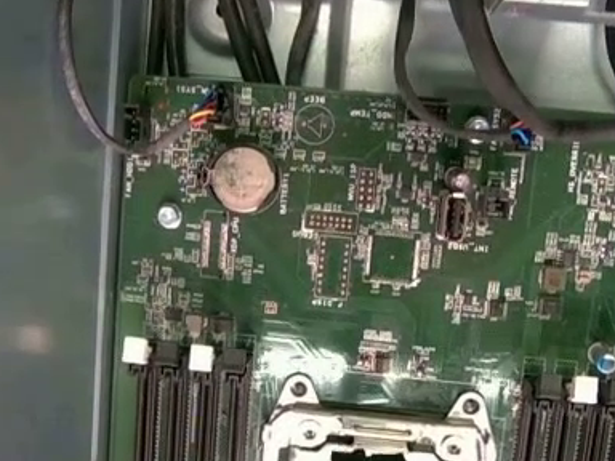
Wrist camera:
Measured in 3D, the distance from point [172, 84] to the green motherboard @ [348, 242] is seventy-five millimetres.
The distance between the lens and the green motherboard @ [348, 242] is two hundred two millimetres.
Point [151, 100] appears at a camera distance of two hundred two millimetres.
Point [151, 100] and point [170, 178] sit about twenty-five millimetres from each other.
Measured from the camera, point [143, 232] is two hundred seven millimetres away.
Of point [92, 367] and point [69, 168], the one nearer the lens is point [69, 168].
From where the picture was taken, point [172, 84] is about two hundred two millimetres away.
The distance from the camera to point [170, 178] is two hundred five millimetres.
